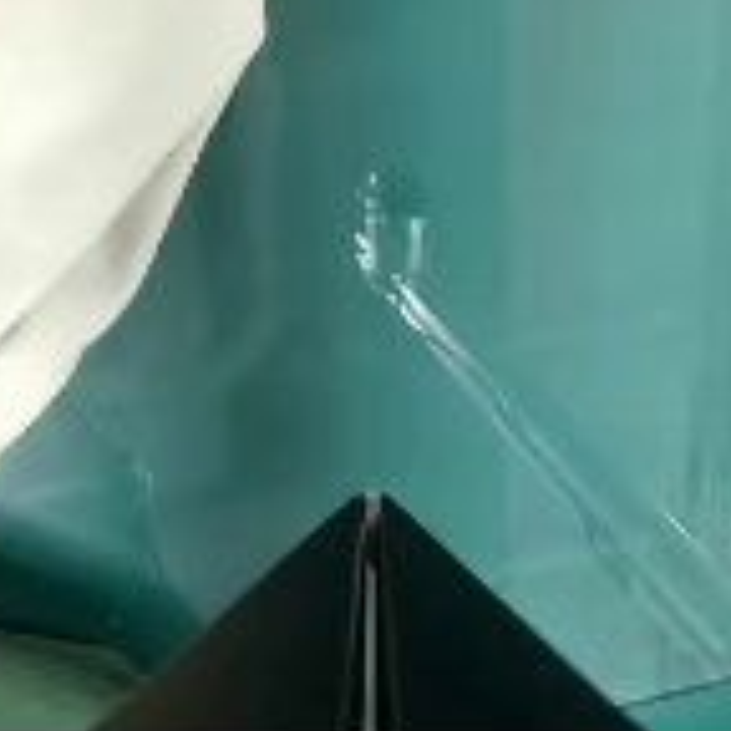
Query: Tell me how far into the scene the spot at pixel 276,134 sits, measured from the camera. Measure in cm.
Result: 29.6 cm, roughly.
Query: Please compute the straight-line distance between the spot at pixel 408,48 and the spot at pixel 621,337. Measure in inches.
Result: It's about 4.1 in.
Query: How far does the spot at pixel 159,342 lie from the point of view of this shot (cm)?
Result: Maybe 31.1 cm.
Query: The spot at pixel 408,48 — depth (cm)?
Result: Estimated at 29.6 cm.
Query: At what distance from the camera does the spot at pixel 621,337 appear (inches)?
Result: Looks like 13.5 in.
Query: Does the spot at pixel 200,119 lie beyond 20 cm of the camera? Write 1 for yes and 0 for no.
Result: 1
